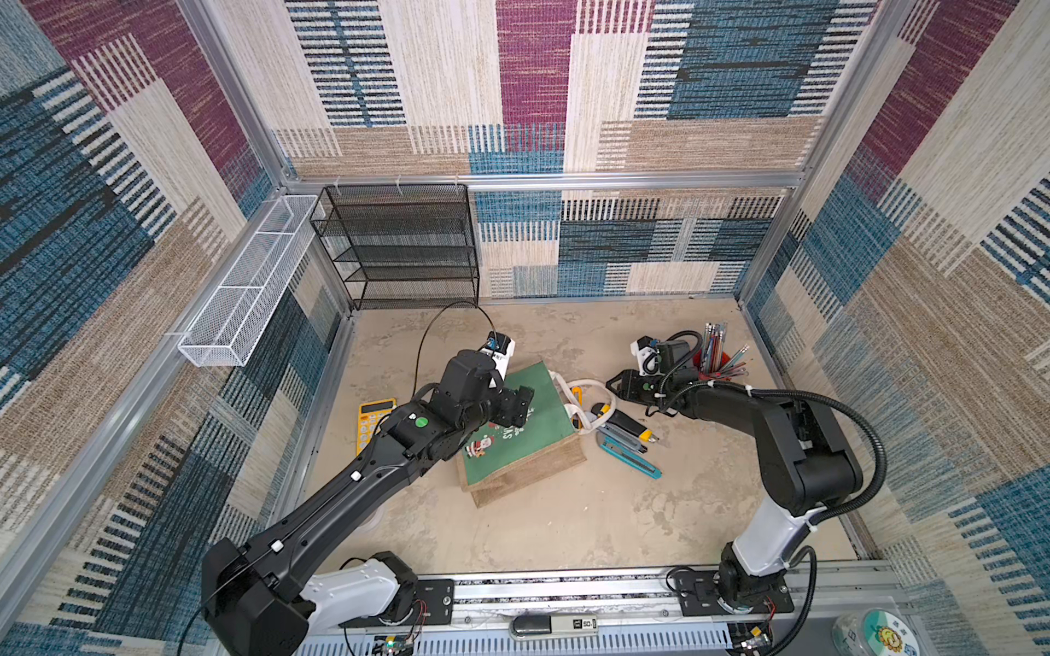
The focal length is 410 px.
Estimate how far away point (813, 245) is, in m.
0.965
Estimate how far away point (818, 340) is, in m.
0.960
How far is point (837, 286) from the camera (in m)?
0.893
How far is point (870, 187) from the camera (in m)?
0.798
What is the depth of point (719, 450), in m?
0.934
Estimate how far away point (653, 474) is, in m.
0.892
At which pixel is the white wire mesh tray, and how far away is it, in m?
(292, 220), 0.937 m
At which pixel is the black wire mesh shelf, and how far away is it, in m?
(390, 245), 1.114 m
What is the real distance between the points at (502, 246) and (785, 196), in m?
0.715
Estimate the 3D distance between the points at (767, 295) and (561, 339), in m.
0.585
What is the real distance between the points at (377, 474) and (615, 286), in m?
0.944
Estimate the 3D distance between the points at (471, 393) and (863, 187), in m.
0.860
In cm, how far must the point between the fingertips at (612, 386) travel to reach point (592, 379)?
8.0
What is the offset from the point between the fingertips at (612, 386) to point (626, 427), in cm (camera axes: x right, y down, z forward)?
2.8, 9.1, -2.3
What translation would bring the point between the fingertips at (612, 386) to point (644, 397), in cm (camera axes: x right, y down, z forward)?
4.6, 1.0, -10.9
